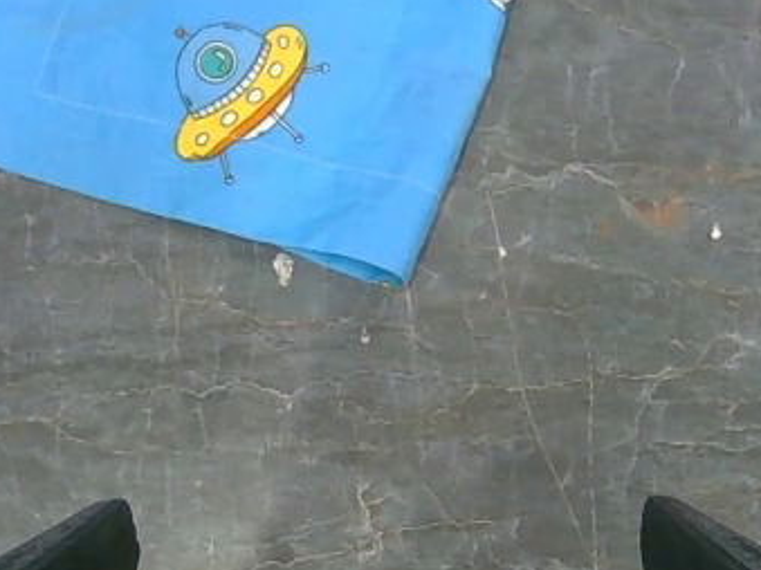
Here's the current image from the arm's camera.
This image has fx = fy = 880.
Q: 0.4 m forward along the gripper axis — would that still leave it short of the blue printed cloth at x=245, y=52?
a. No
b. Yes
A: a
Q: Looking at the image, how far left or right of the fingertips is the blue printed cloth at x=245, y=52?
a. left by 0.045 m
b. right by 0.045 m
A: a
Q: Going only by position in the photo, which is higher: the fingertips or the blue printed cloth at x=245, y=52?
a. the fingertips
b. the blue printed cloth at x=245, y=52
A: b
